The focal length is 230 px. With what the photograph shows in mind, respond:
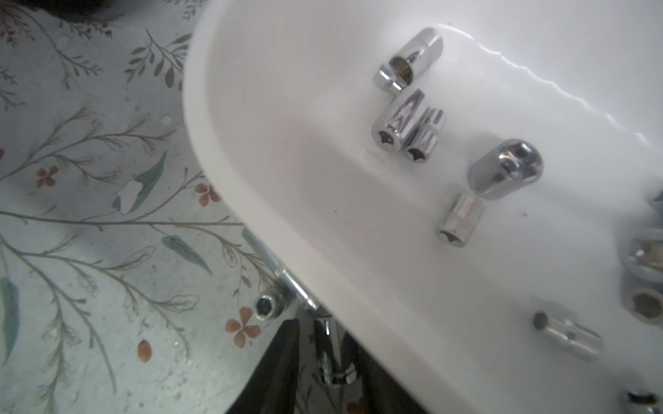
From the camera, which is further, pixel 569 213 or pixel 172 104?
pixel 172 104

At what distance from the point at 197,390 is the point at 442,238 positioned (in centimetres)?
12.3

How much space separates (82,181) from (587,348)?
0.822 ft

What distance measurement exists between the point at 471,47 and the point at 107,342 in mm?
226

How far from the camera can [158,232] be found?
0.381 feet

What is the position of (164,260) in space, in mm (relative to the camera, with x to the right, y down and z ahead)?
(-79, 26, 112)

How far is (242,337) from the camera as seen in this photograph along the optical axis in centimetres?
10.2

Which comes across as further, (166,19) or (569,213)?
(166,19)

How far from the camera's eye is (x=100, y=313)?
10.6 centimetres

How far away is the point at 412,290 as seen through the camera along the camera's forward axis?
0.105 meters

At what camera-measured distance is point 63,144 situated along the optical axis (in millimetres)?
130

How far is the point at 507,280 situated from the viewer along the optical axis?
104 mm

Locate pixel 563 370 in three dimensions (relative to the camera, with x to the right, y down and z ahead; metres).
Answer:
(0.096, 0.064, 0.095)

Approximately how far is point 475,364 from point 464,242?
1.86 inches

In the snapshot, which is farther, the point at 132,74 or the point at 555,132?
the point at 132,74

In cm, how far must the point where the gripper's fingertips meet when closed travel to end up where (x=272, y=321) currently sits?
2.7

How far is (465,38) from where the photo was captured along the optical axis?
0.128 meters

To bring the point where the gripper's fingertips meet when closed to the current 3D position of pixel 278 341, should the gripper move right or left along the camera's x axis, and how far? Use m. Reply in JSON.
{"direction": "left", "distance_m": 0.018}

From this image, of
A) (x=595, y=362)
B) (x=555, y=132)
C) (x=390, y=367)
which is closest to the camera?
(x=390, y=367)

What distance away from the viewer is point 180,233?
0.380ft

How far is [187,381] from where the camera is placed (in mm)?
98

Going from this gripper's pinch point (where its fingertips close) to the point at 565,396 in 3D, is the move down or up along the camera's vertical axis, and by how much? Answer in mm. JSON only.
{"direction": "down", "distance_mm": 22}

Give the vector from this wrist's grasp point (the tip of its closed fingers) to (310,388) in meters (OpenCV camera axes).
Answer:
(-0.008, 0.022, 0.002)

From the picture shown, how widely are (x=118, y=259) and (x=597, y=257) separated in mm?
223

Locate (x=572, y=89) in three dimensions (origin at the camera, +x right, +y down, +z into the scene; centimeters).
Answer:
(12.2, -5.3, 11.5)

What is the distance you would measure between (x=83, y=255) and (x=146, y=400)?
7.1 cm

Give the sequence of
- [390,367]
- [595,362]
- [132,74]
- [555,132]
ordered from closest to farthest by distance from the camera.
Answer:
[390,367], [595,362], [555,132], [132,74]
